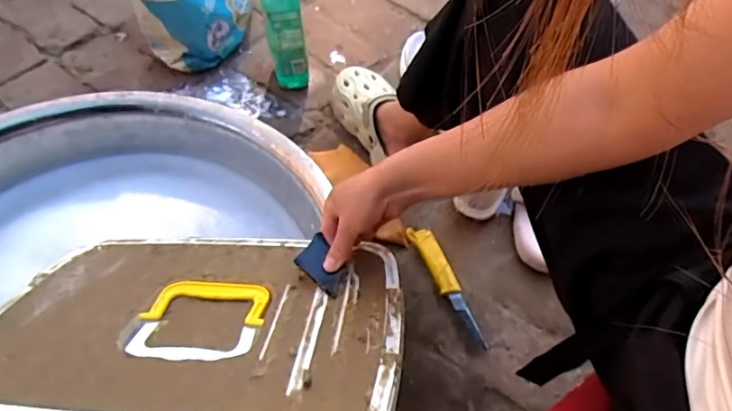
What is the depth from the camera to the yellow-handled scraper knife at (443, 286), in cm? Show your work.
Edge pixels: (415, 228), (487, 347)
Real span across the line of sight ≈ 20.9 cm
Apparent span = √((487 − 415)² + (347 − 228)²) = 139 px
Focal length ≈ 510 px
Depth = focal length × real span / apparent span = 510 × 20.9 / 139 = 76.7 cm
